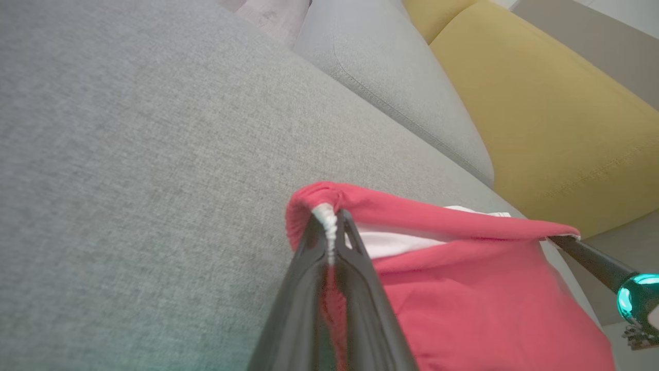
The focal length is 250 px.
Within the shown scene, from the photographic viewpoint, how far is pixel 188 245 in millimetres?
101

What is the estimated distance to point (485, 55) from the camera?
0.949 metres

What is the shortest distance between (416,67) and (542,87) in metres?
0.399

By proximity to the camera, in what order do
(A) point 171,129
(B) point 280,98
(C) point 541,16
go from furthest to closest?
1. (C) point 541,16
2. (B) point 280,98
3. (A) point 171,129

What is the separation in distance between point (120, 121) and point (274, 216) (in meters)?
0.082

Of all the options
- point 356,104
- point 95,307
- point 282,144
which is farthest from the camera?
point 356,104

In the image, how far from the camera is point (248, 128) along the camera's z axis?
153 mm

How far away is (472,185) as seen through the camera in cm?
35.8

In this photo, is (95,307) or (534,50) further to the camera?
(534,50)

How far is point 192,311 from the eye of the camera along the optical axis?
91 millimetres

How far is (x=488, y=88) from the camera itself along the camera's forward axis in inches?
34.14

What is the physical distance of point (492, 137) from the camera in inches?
30.22

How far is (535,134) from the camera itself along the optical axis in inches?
26.08

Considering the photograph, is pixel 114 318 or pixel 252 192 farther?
pixel 252 192

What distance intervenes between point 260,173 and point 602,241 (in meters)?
0.991

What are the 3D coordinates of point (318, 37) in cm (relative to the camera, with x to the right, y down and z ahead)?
(-2.5, -34.6, 53.9)

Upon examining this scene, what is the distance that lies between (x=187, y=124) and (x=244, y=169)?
0.037 metres

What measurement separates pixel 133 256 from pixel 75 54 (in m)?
0.109

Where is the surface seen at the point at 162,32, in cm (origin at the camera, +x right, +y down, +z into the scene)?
(-10.9, -10.7, 15.8)

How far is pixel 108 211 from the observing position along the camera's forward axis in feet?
0.298

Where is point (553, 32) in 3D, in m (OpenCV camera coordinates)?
(1.018, -0.753, 1.086)

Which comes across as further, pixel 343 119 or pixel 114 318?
pixel 343 119

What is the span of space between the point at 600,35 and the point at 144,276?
1529 mm
